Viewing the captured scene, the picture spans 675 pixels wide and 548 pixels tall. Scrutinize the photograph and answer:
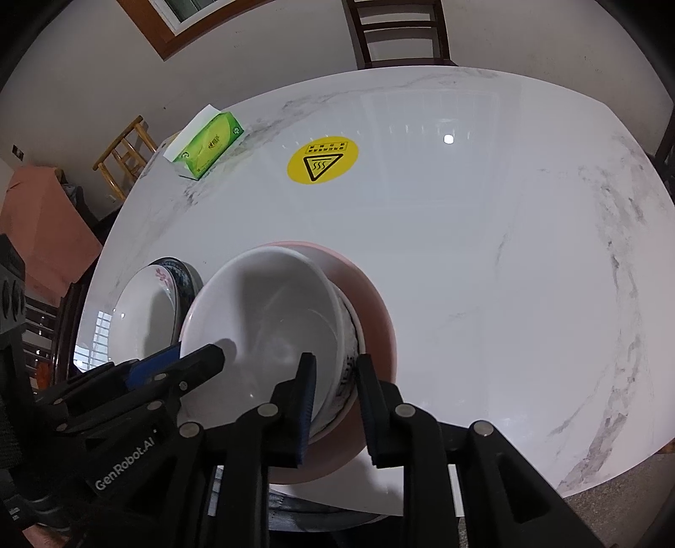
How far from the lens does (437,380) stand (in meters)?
0.185

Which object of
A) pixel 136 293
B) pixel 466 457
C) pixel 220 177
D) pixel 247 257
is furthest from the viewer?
pixel 220 177

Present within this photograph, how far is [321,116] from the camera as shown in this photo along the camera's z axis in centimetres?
35.6

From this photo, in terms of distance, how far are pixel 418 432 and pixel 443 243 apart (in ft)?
0.642

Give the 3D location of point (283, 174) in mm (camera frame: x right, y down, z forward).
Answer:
(-66, -158, 319)

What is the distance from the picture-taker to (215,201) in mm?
346

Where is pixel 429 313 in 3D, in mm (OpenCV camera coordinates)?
(80, 18, 205)

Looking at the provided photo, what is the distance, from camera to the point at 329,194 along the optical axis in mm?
283

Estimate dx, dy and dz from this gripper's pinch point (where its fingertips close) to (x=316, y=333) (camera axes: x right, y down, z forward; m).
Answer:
(-0.012, -0.010, 0.034)

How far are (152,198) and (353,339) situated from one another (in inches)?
22.38

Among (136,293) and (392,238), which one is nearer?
(392,238)

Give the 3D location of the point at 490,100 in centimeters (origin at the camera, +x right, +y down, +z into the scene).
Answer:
(26.1, -31.9, 28.2)

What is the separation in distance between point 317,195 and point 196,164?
0.843ft

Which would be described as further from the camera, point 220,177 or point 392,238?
point 220,177

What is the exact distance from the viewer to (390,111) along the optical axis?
12.53 inches

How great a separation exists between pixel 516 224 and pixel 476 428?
22.8 centimetres

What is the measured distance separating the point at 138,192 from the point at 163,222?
268 mm

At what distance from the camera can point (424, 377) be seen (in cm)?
18.8

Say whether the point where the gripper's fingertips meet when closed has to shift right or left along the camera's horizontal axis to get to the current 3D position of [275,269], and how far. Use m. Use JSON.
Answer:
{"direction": "left", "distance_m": 0.035}

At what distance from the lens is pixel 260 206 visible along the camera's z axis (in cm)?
30.9

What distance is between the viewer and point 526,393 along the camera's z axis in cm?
15.6

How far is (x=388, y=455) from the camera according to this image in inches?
2.53

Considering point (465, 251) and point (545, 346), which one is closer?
point (545, 346)

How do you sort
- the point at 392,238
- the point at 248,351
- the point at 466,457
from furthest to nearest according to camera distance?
the point at 392,238
the point at 248,351
the point at 466,457

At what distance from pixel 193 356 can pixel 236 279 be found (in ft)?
0.183

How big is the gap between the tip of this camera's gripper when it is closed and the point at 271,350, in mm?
63

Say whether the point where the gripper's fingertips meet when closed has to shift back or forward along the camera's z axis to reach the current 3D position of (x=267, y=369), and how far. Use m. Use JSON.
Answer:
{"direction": "forward", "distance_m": 0.043}
